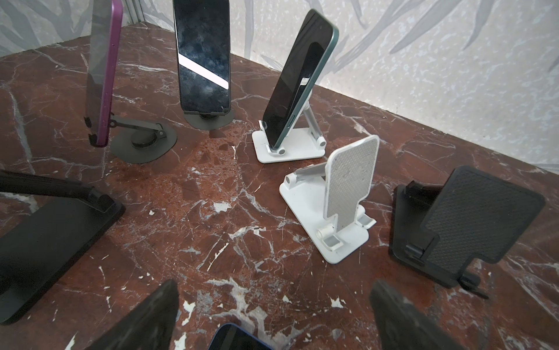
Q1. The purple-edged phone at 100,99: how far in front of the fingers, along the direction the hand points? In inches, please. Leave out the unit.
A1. 6.1

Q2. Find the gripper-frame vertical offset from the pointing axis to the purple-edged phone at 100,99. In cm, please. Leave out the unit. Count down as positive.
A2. -6.3

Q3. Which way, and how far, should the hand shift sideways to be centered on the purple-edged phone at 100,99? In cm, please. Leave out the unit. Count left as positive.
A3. 18.5

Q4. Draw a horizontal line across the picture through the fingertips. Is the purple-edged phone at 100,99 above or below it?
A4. above

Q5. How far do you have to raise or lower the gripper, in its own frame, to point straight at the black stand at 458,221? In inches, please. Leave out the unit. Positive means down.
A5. 1.1

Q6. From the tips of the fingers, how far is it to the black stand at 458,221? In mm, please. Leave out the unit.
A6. 194

